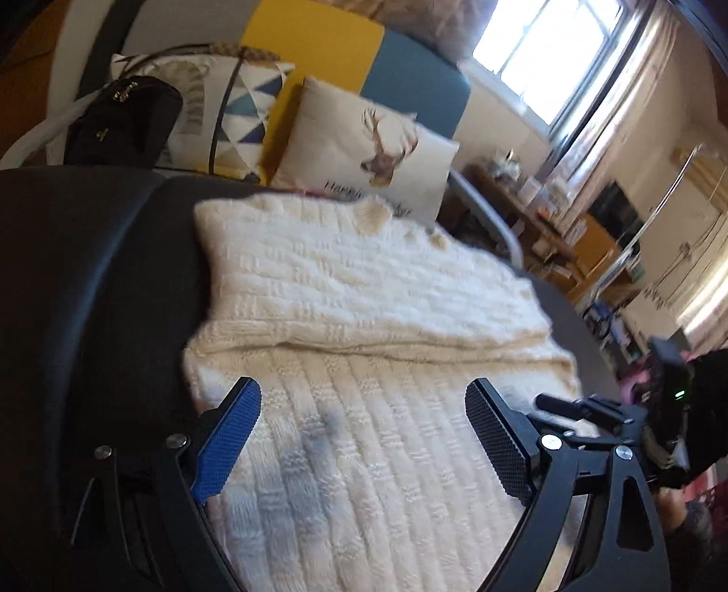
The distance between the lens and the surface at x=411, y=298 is 241 mm.
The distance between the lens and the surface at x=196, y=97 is 456 mm.
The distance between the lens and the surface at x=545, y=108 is 1138 mm.
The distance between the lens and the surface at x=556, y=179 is 1184 mm.
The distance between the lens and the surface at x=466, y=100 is 806 mm.
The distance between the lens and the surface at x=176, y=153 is 519 mm.
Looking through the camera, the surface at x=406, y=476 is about 147 mm away.
